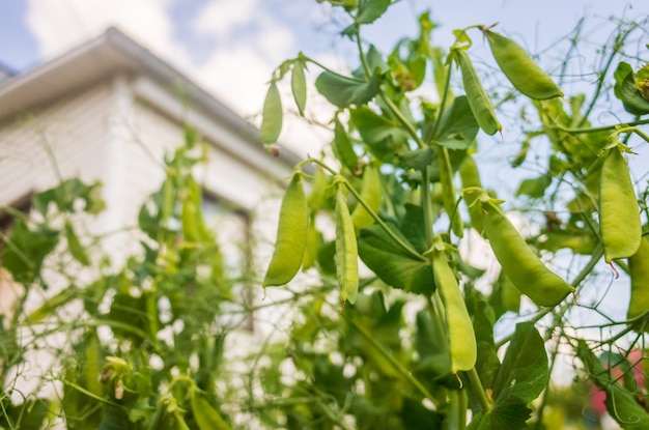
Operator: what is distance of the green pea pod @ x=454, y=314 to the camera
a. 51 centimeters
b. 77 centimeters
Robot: a
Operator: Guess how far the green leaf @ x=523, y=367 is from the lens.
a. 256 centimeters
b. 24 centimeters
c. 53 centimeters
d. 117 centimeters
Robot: c
